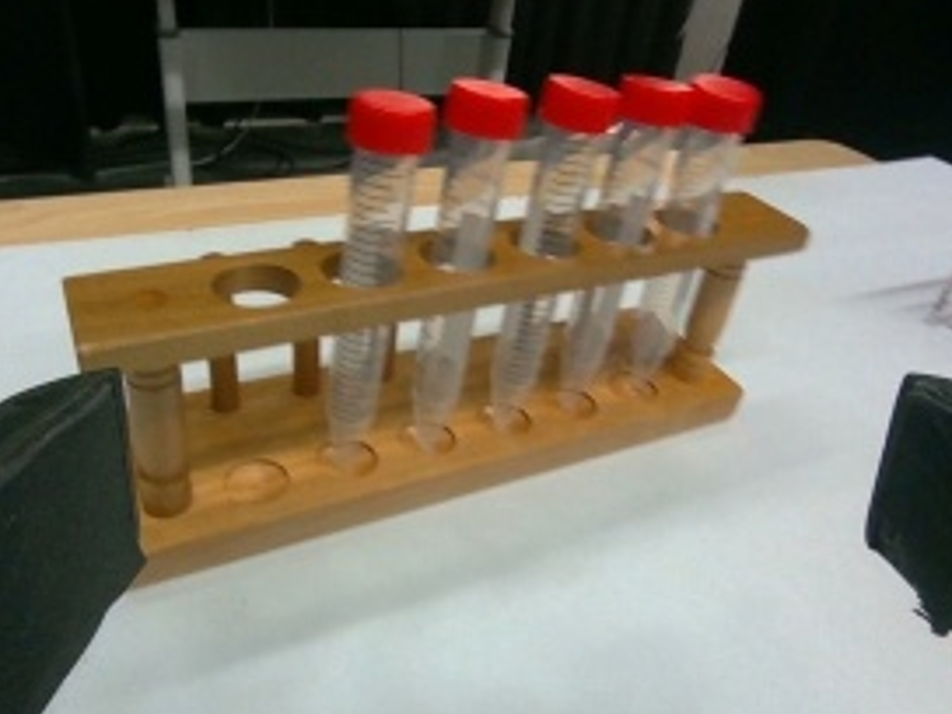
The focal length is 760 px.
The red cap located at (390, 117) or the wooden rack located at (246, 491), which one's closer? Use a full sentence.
Comparing the wooden rack located at (246, 491) and the red cap located at (390, 117), the smaller distance from the camera belongs to the red cap.
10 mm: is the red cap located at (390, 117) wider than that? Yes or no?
yes
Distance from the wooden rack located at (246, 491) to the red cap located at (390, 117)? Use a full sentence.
Measured point to point, the red cap located at (390, 117) and the wooden rack located at (246, 491) are 122 mm apart.
